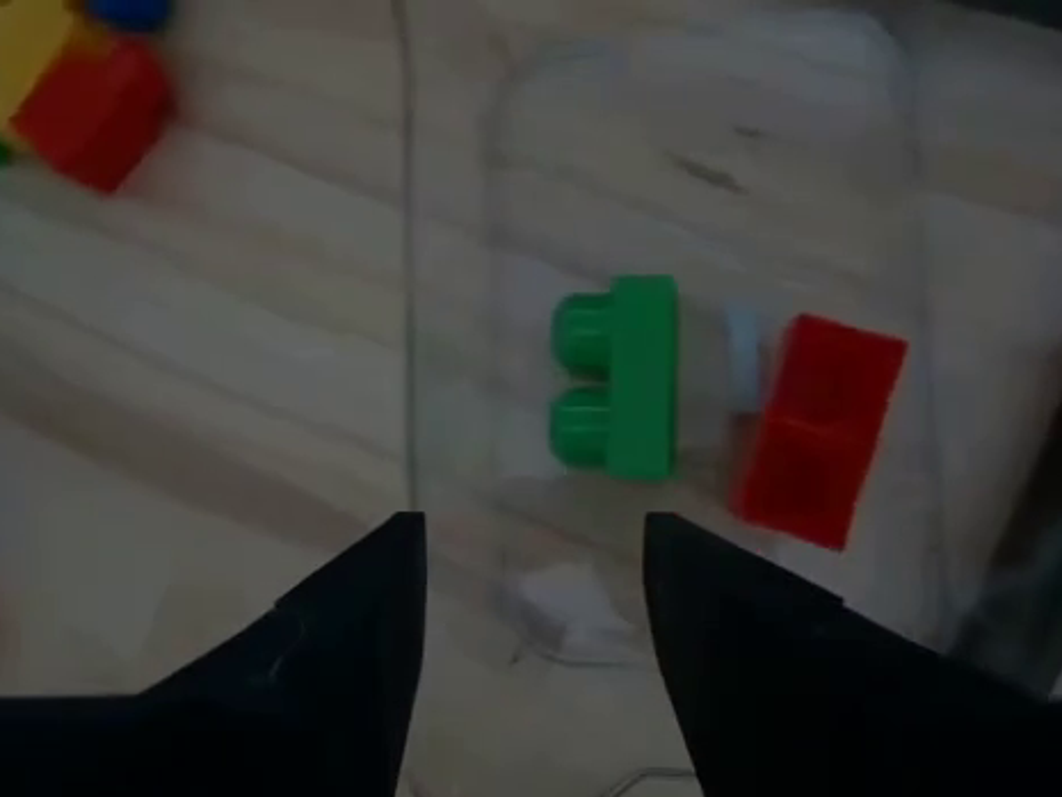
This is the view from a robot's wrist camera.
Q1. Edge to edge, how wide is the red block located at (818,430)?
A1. 3.3cm, roughly.

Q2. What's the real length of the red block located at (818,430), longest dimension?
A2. I make the red block located at (818,430) about 6.4cm.

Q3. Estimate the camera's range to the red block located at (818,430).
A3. It's 21.8cm away.

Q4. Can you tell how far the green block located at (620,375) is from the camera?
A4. Approximately 23.8cm.

